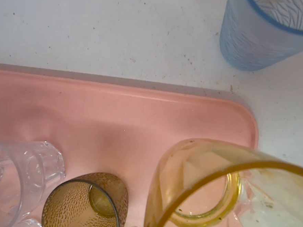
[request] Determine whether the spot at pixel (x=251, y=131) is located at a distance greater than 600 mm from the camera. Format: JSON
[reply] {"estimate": false}
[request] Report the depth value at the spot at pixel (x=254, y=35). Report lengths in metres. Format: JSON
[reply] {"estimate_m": 0.154}
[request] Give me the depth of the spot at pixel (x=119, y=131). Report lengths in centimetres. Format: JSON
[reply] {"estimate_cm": 27.9}
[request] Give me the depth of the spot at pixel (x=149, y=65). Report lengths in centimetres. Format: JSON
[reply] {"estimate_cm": 27.8}
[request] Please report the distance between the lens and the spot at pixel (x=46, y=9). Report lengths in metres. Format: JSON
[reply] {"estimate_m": 0.301}
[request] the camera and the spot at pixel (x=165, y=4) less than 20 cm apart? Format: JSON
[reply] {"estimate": false}
